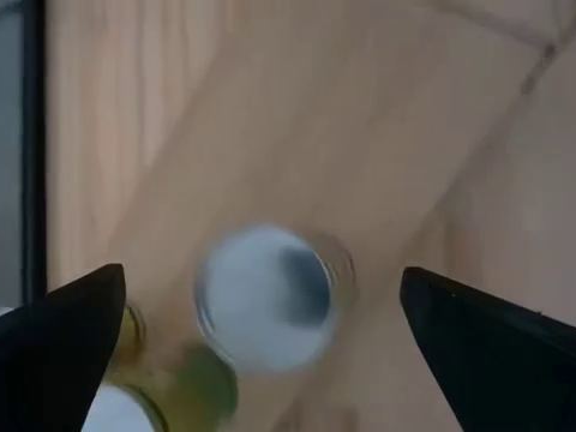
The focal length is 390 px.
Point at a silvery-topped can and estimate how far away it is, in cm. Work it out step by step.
Location: (276, 274)
Edge pixels: (274, 226), (274, 371)
Apparent size = 371 - 226 = 145 px
Actual size ≈ 6.5 cm
Distance = focal length · actual size / apparent size = 390 · 6.5 / 145 = 17.5 cm
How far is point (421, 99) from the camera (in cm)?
24.3
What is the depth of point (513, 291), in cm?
25.6
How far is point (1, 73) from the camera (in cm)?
45.5
